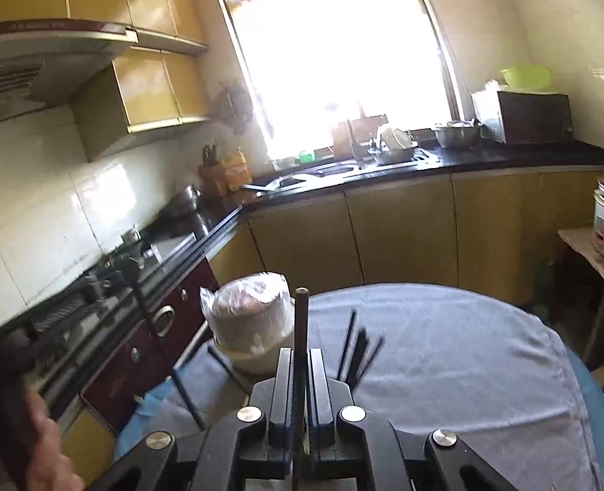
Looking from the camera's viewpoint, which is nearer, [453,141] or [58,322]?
[58,322]

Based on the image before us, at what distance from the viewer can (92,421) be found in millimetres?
400

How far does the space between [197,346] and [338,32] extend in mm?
1700

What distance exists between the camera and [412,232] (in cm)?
112.3

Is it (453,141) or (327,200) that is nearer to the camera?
(327,200)

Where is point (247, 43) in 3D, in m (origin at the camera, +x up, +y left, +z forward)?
(1.237, 0.317, 1.460)

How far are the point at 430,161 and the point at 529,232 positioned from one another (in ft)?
1.743

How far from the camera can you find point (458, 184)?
1002 millimetres

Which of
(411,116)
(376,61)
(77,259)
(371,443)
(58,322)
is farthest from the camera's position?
(411,116)

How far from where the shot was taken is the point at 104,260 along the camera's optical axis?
0.977 metres

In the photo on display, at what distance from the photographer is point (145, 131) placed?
1098 millimetres

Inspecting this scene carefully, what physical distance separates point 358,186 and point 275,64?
3.304ft

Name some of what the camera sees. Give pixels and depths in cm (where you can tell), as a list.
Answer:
- holder [358, 348]
- round table [459, 353]: 44.4 cm

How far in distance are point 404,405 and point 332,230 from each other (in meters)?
0.864

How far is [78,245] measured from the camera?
968 mm

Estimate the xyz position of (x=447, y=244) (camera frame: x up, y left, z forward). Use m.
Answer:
(0.016, -0.595, 1.107)

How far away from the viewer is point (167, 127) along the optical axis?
124.1 cm

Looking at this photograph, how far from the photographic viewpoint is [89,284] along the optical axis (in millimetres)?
110
